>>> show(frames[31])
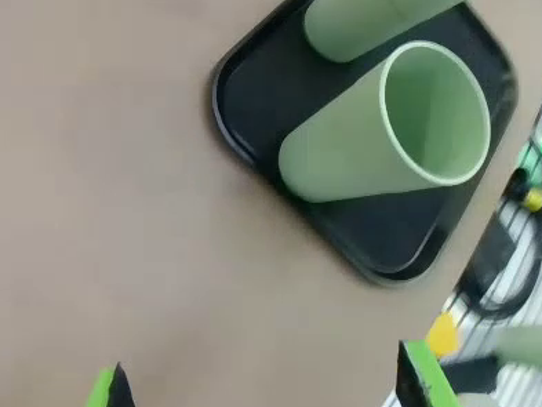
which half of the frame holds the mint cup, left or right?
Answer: right
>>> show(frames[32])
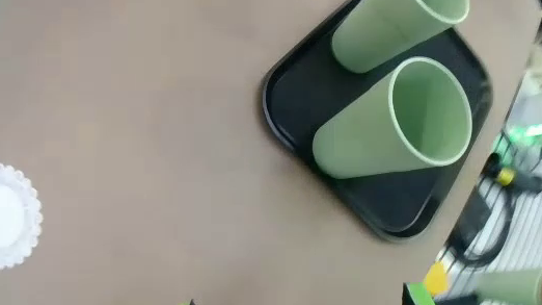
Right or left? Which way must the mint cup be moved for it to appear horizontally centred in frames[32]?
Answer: left
